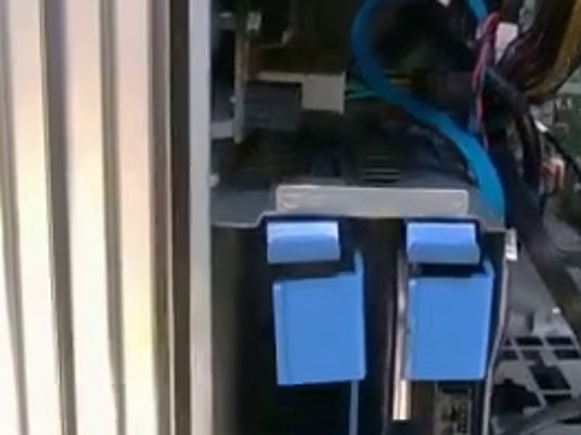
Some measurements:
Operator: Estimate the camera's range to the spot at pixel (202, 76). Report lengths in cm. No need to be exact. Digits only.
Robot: 18
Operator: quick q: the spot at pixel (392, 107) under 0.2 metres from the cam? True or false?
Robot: False
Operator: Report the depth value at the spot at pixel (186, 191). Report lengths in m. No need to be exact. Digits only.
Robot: 0.19
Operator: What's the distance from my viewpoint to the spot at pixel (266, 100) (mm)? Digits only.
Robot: 212
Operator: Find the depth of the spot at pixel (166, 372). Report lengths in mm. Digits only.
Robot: 388
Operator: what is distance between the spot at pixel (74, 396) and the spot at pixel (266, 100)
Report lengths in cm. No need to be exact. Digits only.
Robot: 22
